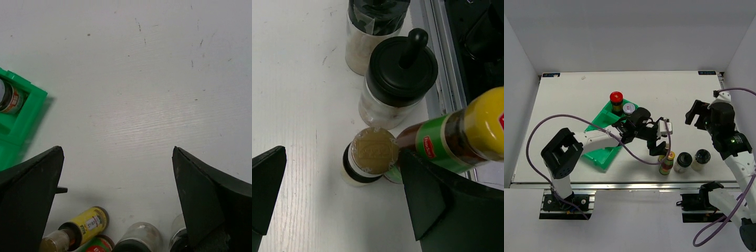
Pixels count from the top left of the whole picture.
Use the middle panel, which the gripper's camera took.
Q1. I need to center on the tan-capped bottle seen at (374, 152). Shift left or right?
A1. right

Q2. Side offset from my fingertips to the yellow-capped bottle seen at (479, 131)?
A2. right by 63 mm

